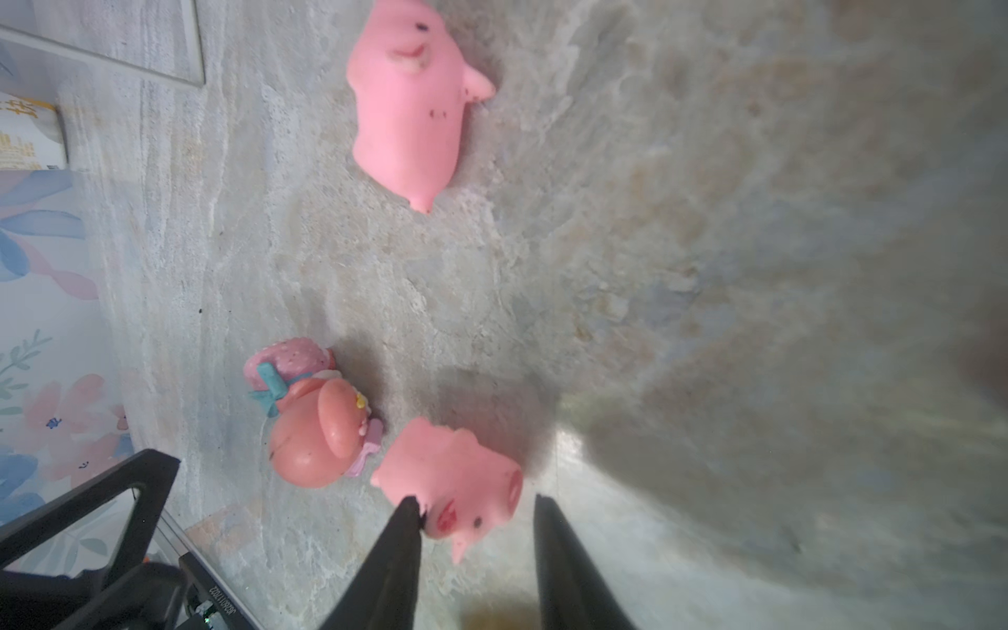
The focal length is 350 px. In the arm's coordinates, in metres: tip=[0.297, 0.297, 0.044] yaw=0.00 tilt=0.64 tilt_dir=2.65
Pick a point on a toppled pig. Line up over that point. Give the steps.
Toppled pig: pixel (452, 479)
Spot straight below the gripper: (503, 494)
Gap right in the picture ≈ -0.013 m
Gap up in the picture ≈ 0.004 m
Picture right, in the arm's axes = (cos(yaw), sin(yaw)) = (cos(0.00), sin(0.00)) = (1.000, 0.000)
Picture up, in the arm's axes = (-sin(yaw), cos(yaw)) = (0.000, 1.000)
Move = gap right × picture right + gap up × picture up = -0.013 × (1.000, 0.000) + 0.004 × (0.000, 1.000) = (-0.013, 0.004) m
New position = tip + move = (0.297, 0.297) + (-0.013, 0.004) = (0.284, 0.301) m
Length of the move = √((-0.013)² + 0.004²) = 0.014 m
Lined up to begin with (within 0.02 m)? 0.014 < 0.02, so yes
